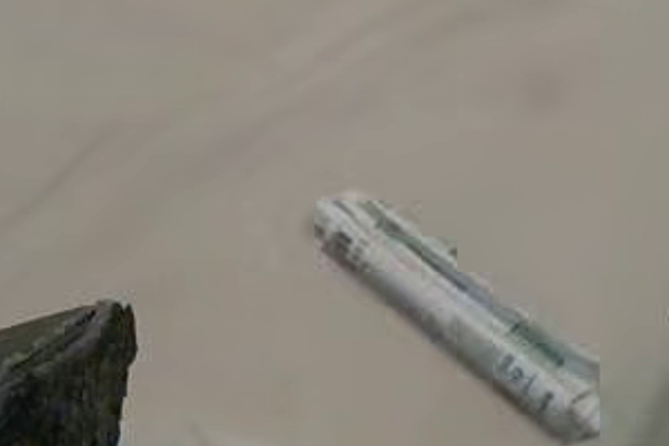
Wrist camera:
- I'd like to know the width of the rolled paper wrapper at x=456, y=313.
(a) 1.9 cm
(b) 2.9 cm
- (b) 2.9 cm
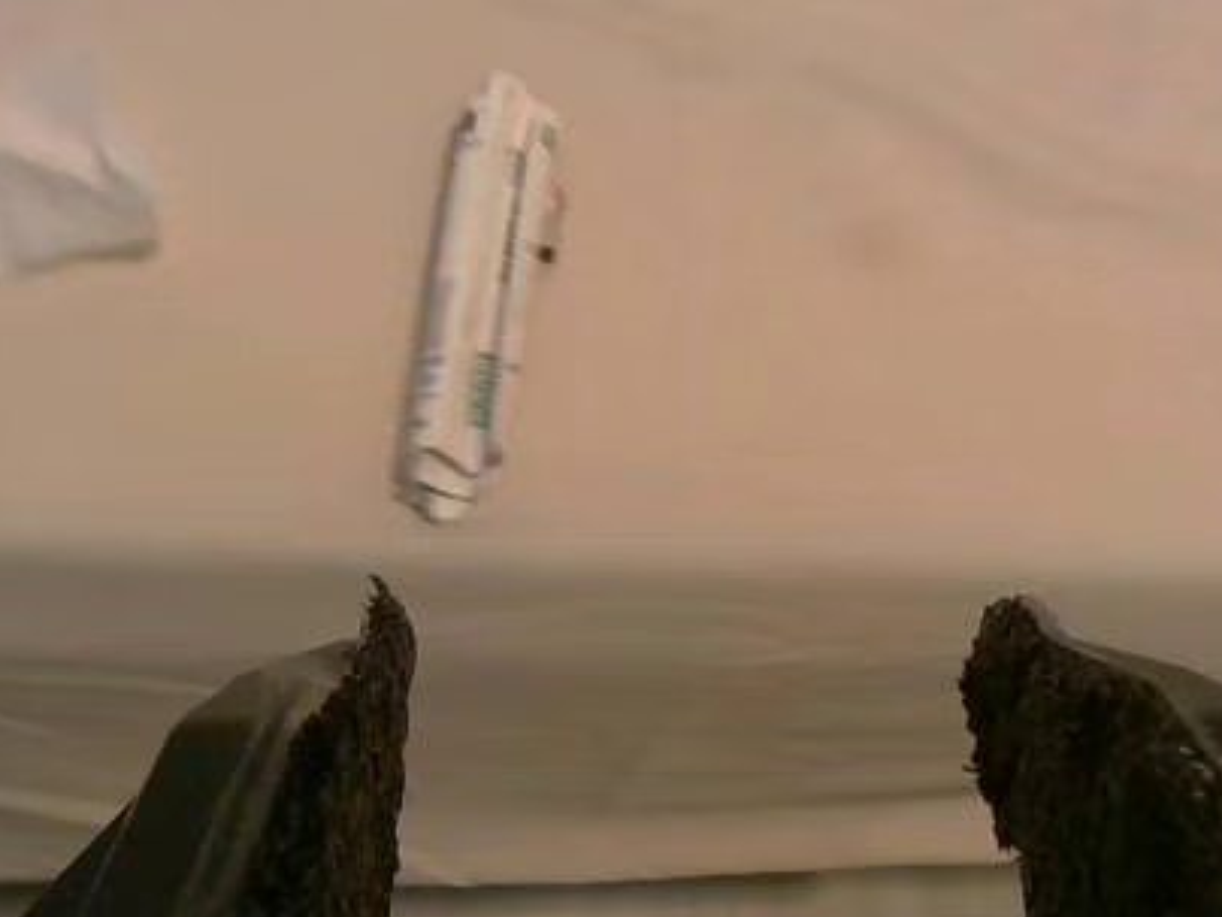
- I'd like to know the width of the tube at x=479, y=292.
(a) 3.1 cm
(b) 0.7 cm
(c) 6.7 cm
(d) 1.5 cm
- (a) 3.1 cm
